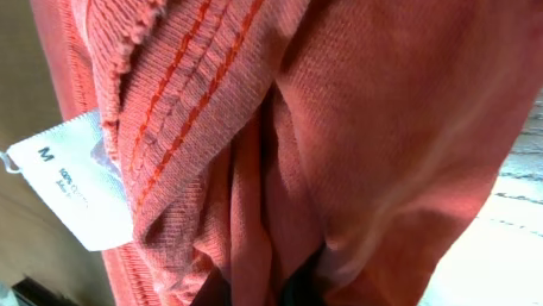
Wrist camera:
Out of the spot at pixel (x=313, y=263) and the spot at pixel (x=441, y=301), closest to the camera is the spot at pixel (x=313, y=263).
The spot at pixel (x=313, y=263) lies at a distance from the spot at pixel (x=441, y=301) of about 10.7 cm.
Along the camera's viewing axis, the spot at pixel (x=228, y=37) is 7.5 cm out.
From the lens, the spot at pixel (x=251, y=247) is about 8.1 cm away.
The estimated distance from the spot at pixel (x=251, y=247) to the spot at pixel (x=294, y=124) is 2.8 cm.
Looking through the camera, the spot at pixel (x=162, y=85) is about 7.8 cm away.
